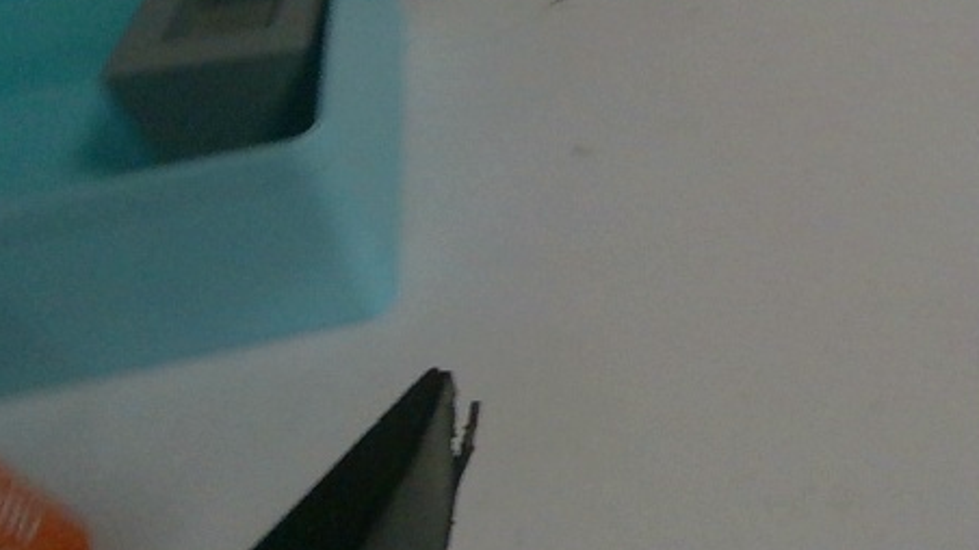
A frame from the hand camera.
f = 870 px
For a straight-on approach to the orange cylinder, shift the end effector 195 mm left and 155 mm down.
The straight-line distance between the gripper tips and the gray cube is 318 mm.
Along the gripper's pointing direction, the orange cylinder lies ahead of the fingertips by 93 mm.
